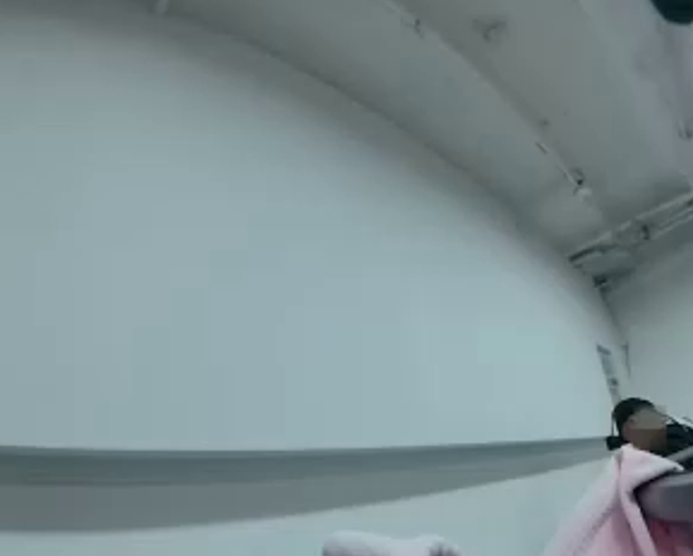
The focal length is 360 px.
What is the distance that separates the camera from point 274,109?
138.0 centimetres

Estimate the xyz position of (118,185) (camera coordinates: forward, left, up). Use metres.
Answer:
(0.856, 0.539, 0.244)

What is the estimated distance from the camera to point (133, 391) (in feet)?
2.044

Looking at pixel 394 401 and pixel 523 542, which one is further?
pixel 523 542

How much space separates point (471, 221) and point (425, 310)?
83.9 centimetres

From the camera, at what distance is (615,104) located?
5.884 feet

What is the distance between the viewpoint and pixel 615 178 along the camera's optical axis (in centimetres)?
222.8

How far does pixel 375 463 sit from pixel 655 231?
10.229ft

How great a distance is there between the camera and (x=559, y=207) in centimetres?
242.5

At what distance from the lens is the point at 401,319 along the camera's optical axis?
1.156 m

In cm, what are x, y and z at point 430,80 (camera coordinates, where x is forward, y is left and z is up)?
(171.5, -36.1, 95.8)

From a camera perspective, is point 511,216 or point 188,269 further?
point 511,216

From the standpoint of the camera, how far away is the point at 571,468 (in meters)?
1.624

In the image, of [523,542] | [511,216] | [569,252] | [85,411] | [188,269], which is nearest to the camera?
[85,411]

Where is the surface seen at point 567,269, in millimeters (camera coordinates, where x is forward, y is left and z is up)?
(2698, -1773, 159)

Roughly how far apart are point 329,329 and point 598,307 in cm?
300.4

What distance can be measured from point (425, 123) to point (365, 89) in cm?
36.2

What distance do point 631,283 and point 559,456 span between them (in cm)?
237.8

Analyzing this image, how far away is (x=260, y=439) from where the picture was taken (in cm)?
69.6

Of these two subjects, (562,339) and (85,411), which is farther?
(562,339)

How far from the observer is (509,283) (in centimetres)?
181.1

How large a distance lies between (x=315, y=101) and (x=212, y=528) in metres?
1.573

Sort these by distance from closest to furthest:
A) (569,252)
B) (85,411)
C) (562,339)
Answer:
1. (85,411)
2. (562,339)
3. (569,252)
